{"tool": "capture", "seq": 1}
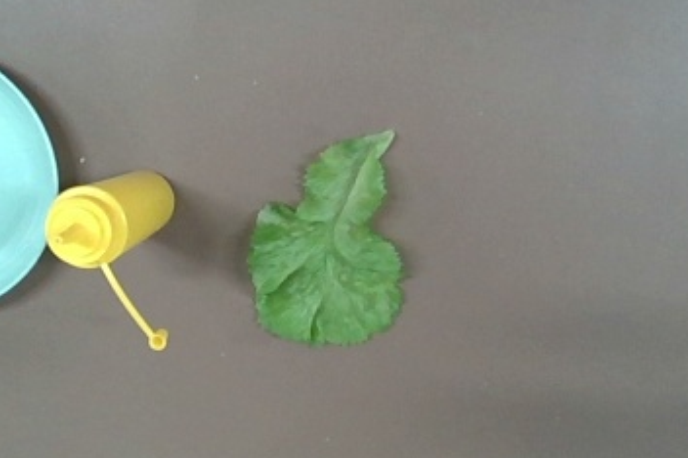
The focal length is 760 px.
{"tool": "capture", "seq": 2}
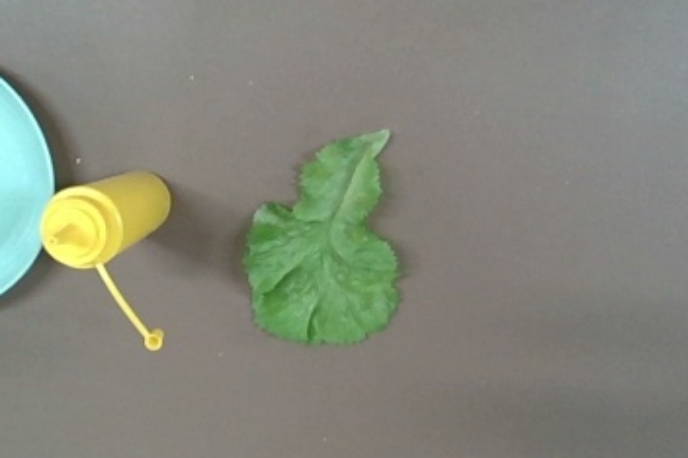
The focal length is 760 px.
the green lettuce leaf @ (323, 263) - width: 9.7 centimeters
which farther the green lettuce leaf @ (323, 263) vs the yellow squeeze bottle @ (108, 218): The green lettuce leaf
